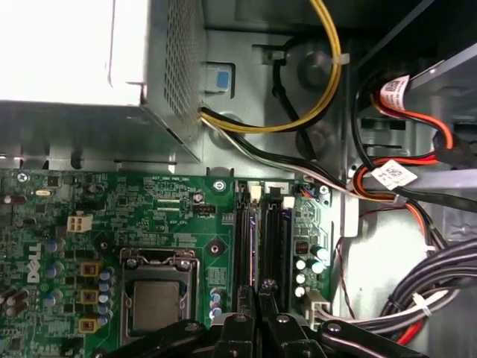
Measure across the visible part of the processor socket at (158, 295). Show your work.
True size ≈ 5.0 cm
Opposite edges: (122, 296), (198, 295)
Size in the image = √((198 - 122)² + (296 - 295)²) = 76 px
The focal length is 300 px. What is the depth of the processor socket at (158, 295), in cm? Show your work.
Depth = focal length · true size / size in the image = 300 · 5.0 / 76 = 19.7 cm
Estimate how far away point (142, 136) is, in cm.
10.0
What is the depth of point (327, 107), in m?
0.158
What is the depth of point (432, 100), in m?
0.165
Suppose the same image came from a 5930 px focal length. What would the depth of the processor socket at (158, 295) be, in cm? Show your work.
Depth = focal length · true size / size in the image = 5930 · 5.0 / 76 = 390.1 cm
